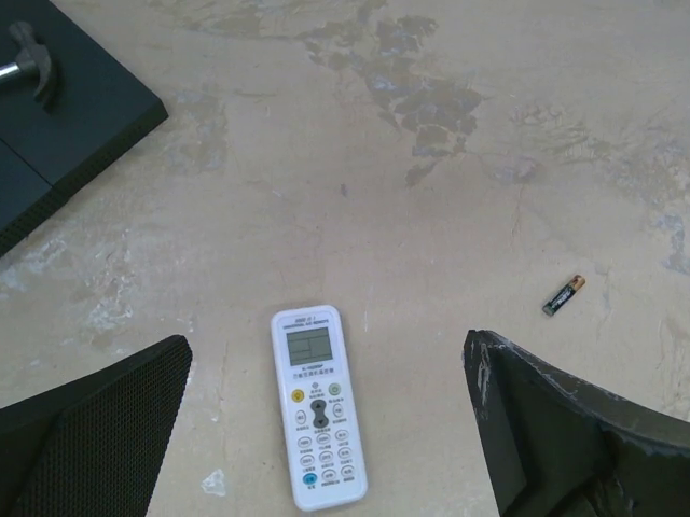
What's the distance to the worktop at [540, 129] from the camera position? 41.5 centimeters
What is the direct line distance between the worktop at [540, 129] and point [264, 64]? 25.2 centimeters
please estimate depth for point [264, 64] 40.0 centimeters
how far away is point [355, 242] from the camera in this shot 36.7 centimeters
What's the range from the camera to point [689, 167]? 42.4 centimeters
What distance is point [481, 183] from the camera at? 39.4 centimeters
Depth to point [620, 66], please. 44.6 centimeters
